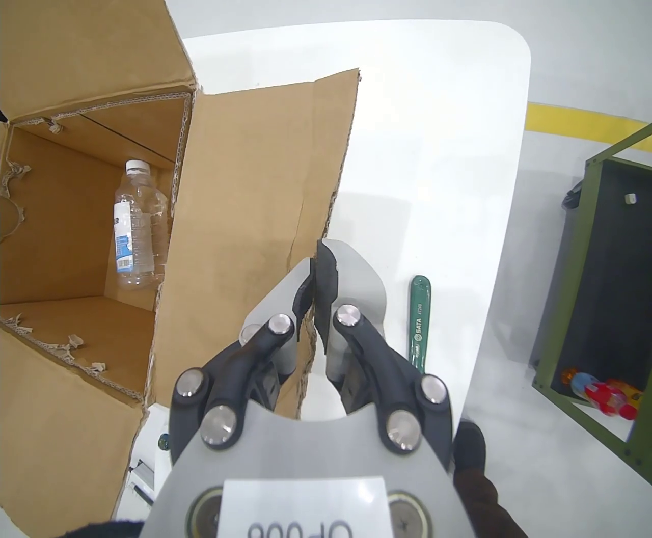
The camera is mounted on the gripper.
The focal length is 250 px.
the bottle at column 133, row 230 observed depth (centimetres) ... 34.9
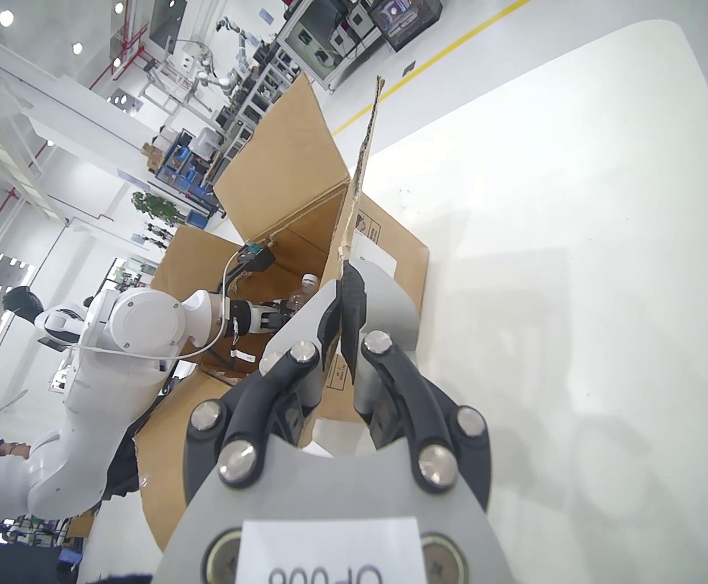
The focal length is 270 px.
the white label at column 332, row 553 observed depth (centimetres) ... 4.4
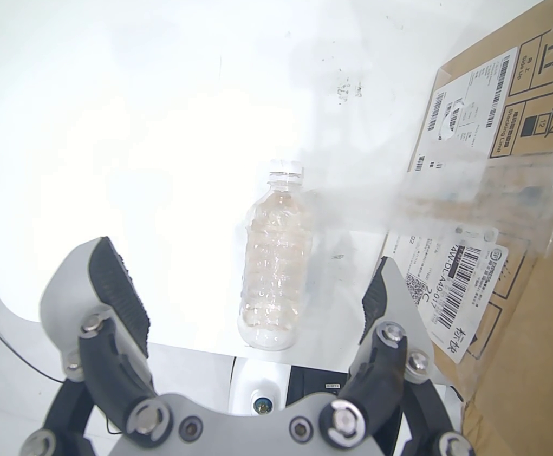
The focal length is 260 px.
the point at column 9, row 285 observed depth (centimetres) ... 28.6
